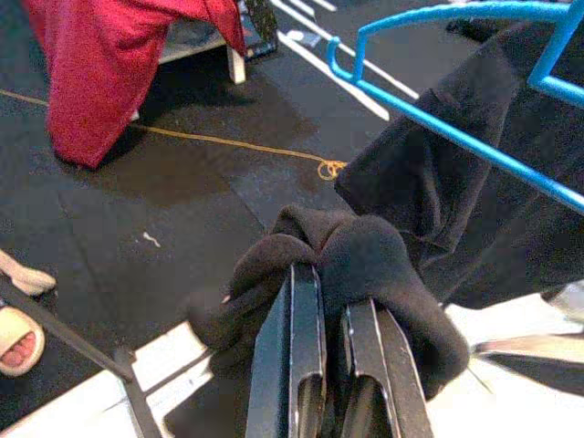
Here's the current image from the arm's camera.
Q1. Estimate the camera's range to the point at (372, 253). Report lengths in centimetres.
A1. 9.2 centimetres

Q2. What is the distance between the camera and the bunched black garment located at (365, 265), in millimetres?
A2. 89 millimetres

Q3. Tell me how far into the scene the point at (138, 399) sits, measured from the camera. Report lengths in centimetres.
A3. 69.8 centimetres

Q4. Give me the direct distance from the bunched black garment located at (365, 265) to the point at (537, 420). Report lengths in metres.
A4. 1.020 metres

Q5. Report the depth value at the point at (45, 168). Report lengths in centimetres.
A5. 111.4 centimetres

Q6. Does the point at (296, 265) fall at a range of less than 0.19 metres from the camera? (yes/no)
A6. yes

